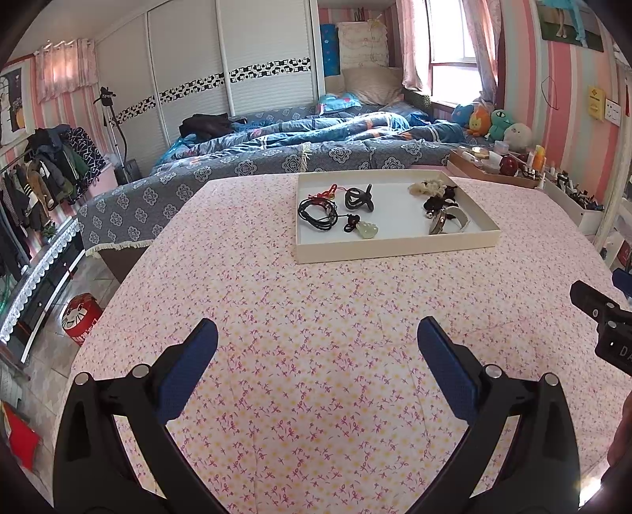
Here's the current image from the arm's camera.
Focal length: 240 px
Need depth of pixel (164, 99) from the camera. In metres, please.
=> 2.11m
What is the distance between the camera and pixel (401, 208)? In metres, please.
=> 0.42m
Of pixel (165, 115) and pixel (361, 138), which one is farther from the camera?
=> pixel (165, 115)
Say whether pixel (377, 230) sits closer to the lens than pixel (364, 83) does.
=> yes
